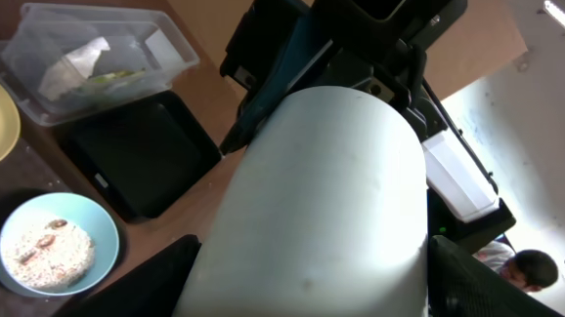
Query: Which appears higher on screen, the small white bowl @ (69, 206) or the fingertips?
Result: the small white bowl @ (69, 206)
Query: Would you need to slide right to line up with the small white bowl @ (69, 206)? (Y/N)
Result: N
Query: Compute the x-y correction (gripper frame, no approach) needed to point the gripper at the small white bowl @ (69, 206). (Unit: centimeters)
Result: left: 30, down: 18
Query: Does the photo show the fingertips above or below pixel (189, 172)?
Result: below
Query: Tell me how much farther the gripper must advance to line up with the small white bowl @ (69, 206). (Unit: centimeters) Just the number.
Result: 25
